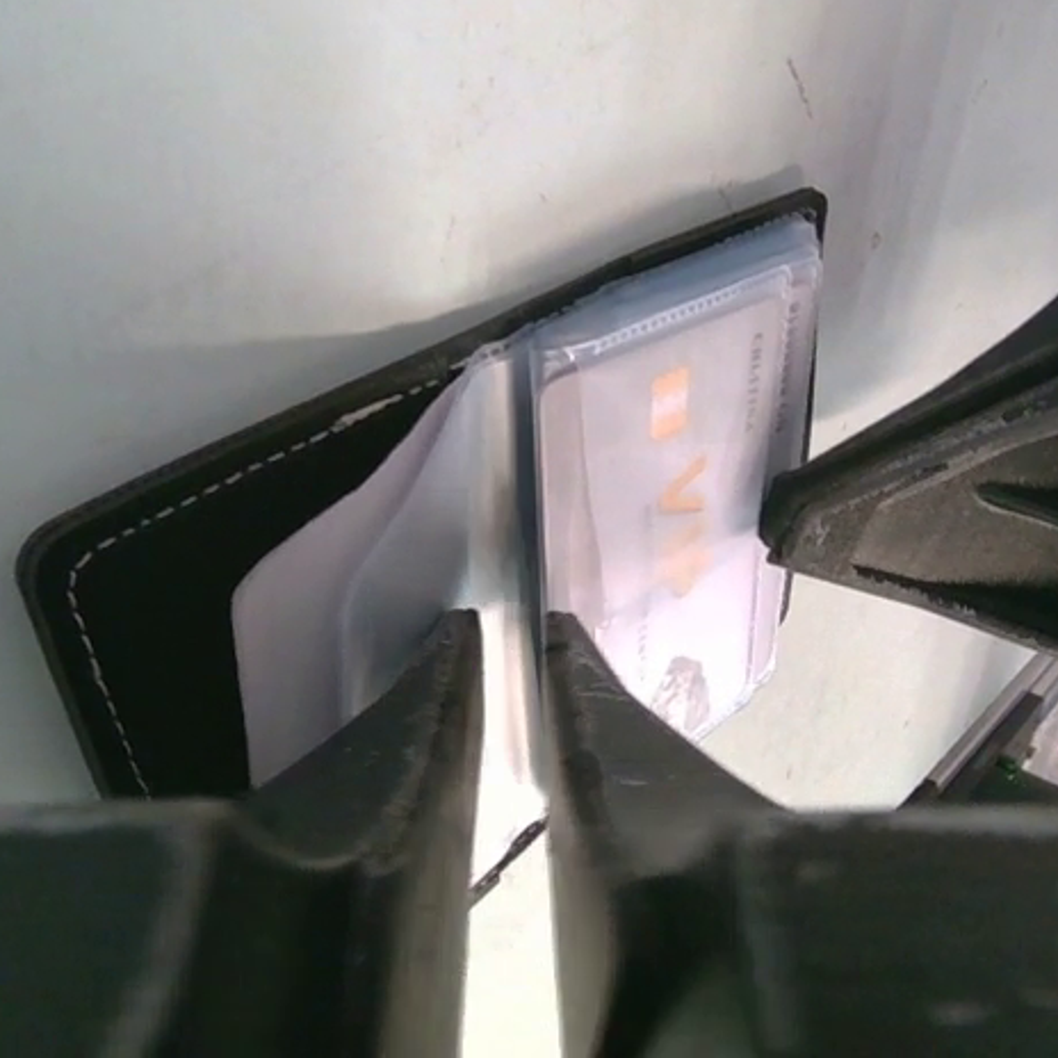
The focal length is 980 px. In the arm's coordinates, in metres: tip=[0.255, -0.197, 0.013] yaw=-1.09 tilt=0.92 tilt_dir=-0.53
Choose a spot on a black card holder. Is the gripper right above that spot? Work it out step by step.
Black card holder: pixel (133, 566)
Spot straight below the gripper: (461, 609)
Error right in the image ≈ -0.053 m
Error up in the image ≈ 0.031 m
Image right, in the arm's axes = (cos(yaw), sin(yaw)) = (cos(-1.09), sin(-1.09)) = (0.462, -0.887)
Image up, in the arm's axes = (-sin(yaw), cos(yaw)) = (0.887, 0.462)
Move = error right × image right + error up × image up = -0.053 × (0.462, -0.887) + 0.031 × (0.887, 0.462) = (0.003, 0.061) m
Target = tip + move = (0.255, -0.197) + (0.003, 0.061) = (0.258, -0.136) m
Length of the move = √(0.003² + 0.061²) = 0.061 m
Lined up (within 0.02 m)? 0.061 ≥ 0.02, so no
